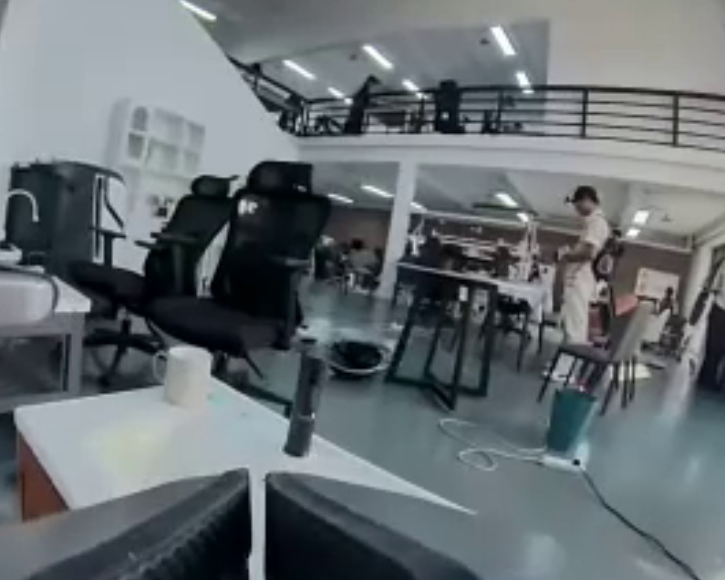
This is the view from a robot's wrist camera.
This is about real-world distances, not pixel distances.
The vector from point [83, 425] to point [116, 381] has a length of one hundred thirty-six centimetres.
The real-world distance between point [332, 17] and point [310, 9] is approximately fifty-seven centimetres.
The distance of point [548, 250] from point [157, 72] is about six hundred twenty-eight centimetres.
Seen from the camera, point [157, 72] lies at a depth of three hundred fifty centimetres.
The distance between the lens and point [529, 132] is six hundred four centimetres.
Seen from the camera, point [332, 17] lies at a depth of six hundred ninety-eight centimetres.
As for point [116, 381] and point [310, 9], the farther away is point [310, 9].
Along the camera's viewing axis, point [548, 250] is six hundred eighty-one centimetres out.
